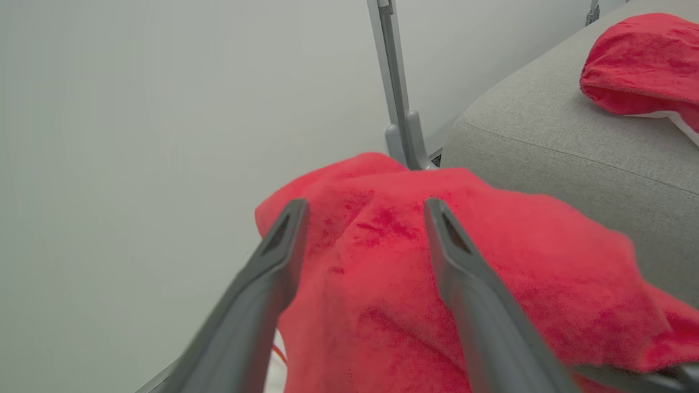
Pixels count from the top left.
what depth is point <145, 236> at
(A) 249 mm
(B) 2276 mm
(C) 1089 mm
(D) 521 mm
D
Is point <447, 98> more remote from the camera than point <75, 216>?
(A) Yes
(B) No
A
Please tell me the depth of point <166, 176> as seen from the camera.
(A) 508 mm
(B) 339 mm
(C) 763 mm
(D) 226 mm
A
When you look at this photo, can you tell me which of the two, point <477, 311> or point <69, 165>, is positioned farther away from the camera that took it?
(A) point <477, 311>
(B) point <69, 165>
B
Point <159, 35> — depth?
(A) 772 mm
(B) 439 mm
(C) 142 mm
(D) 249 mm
B
